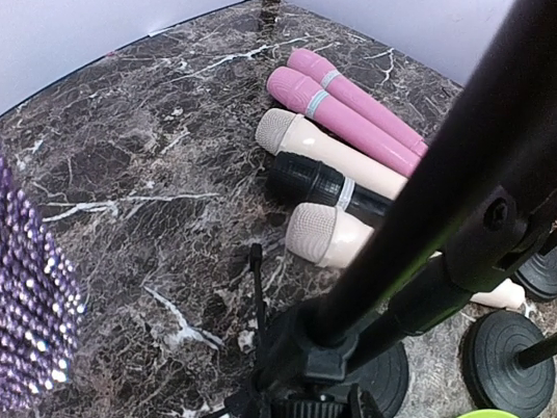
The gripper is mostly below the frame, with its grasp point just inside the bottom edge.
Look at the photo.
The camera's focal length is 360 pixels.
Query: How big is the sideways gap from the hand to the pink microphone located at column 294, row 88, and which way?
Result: 14mm to the left
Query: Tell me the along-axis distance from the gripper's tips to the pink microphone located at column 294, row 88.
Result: 342mm
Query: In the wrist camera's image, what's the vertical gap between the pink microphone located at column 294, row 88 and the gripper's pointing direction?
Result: 64mm up
